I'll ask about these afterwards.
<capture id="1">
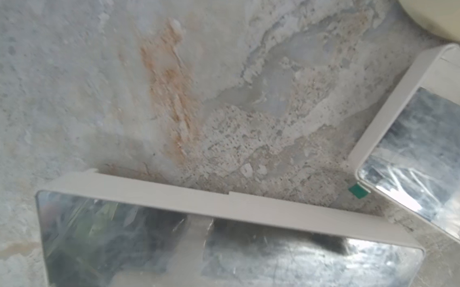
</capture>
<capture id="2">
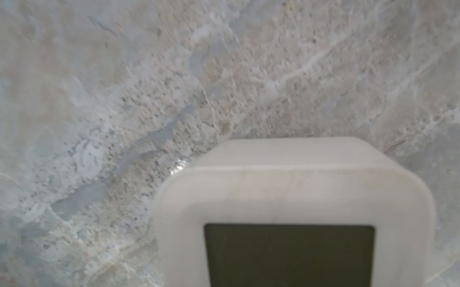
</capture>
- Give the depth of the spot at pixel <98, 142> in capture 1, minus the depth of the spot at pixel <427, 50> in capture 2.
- 4.1 centimetres.
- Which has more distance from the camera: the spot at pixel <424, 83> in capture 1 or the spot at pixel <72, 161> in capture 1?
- The spot at pixel <72, 161> in capture 1.
